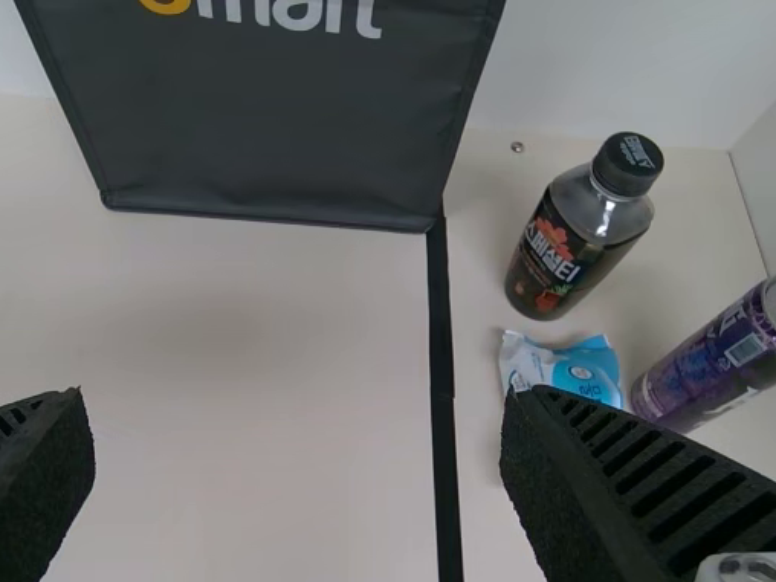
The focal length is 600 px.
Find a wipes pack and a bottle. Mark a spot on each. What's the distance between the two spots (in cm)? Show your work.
Wipes pack: at (561, 368), depth ≈ 43.0 cm
Bottle: at (579, 229), depth ≈ 40.9 cm
Offset across the image ≈ 9.5 cm
Depth offset = 43.0 - 40.9 = 2.1 cm
Distance = √(offset across the image² + depth offset²) = √(9.5² + 2.1²) = 9.7 cm
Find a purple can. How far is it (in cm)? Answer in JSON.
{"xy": [733, 353], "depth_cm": 37.6}
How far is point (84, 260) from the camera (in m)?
0.505
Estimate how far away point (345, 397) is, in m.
0.469
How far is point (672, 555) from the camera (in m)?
0.070
